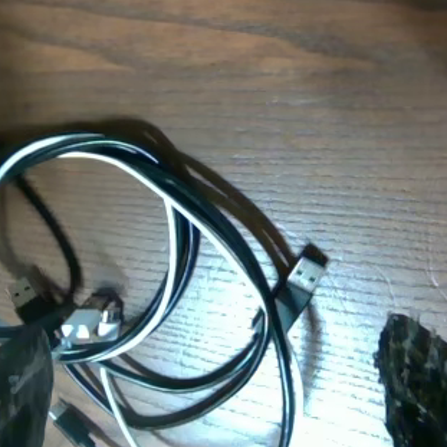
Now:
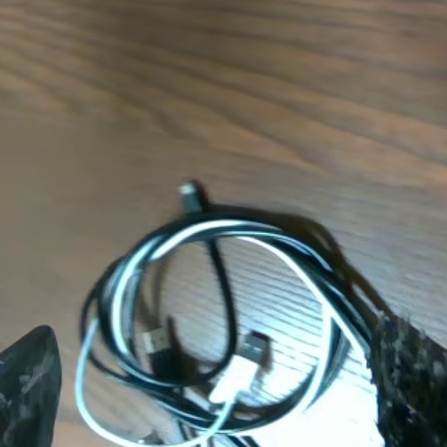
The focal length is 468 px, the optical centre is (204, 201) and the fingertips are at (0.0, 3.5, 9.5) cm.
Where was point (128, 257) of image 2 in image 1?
out of view
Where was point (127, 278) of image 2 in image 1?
out of view
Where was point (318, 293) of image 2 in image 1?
[156, 190]
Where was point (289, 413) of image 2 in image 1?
[150, 323]
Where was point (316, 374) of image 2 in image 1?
[169, 278]
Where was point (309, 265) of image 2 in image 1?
[139, 163]
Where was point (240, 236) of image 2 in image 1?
[64, 153]
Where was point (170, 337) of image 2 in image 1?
[37, 280]
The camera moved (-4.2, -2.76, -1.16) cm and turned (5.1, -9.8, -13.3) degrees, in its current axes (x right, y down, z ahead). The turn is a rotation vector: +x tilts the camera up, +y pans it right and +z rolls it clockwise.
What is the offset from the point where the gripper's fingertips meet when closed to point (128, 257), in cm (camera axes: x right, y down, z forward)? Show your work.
Same point in image 1: out of view, so can't triangulate
Depth ≈ 25.8 cm
Right of the camera = (x − centre x) × depth / focal length = (128 − 204) × 25.8 / 468 = -4.2 cm
Down from the camera = (y − centre y) × depth / focal length = (257 − 201) × 25.8 / 468 = 3.1 cm
From the fingertips = (right, down, depth) − fingertips = (-4.2, 3.1, 25.8) − (0.0, 3.5, 9.5) = (-4.2, -0.4, 16.3) cm
Is that point where the fingertips would close? no
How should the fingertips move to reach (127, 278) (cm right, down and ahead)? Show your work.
Same point in image 1: out of view, so can't triangulate
Depth ≈ 25.8 cm
Right of the camera = (x − centre x) × depth / focal length = (127 − 204) × 25.8 / 468 = -4.2 cm
Down from the camera = (y − centre y) × depth / focal length = (278 − 201) × 25.8 / 468 = 4.2 cm
From the fingertips = (right, down, depth) − fingertips = (-4.2, 4.2, 25.8) − (0.0, 3.5, 9.5) = (-4.2, 0.7, 16.3) cm
Is that point where the fingertips would close? no
